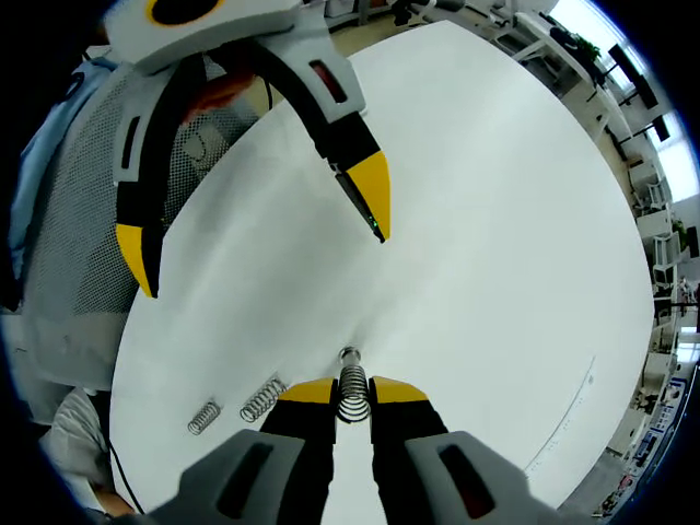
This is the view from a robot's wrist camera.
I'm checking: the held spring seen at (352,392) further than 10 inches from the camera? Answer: no
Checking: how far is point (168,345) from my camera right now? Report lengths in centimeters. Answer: 16.8 centimeters
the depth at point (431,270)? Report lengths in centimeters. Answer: 18.9 centimeters
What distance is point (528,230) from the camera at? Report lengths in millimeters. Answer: 200 millimeters
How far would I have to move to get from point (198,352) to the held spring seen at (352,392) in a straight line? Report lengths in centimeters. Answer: 16.2 centimeters
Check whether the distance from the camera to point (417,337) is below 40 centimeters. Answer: yes
